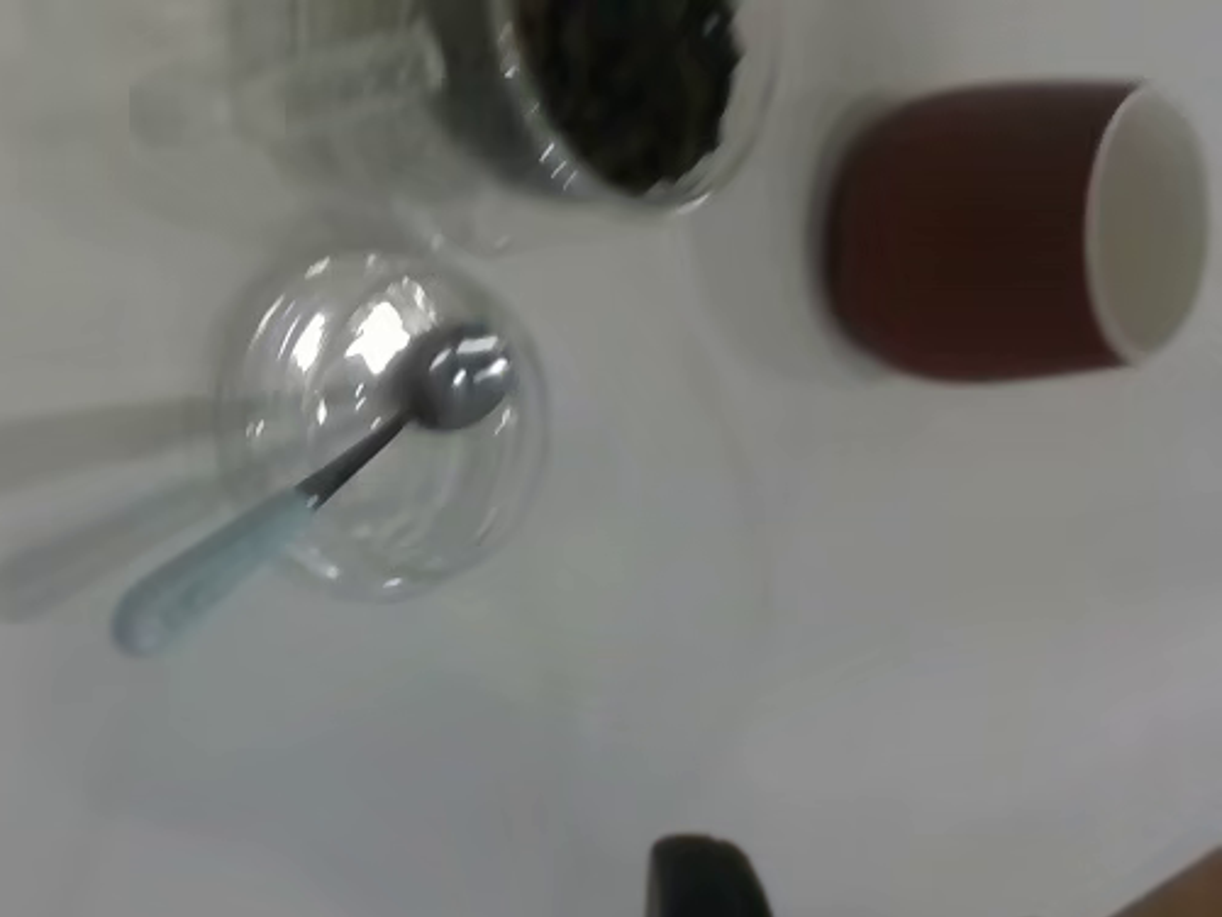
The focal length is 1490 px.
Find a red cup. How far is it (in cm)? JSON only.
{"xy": [1023, 225], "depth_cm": 42.0}
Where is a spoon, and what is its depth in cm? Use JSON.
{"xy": [454, 376], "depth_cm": 38.2}
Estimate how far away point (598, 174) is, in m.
0.323
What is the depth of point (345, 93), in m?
0.356
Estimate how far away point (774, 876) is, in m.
0.499
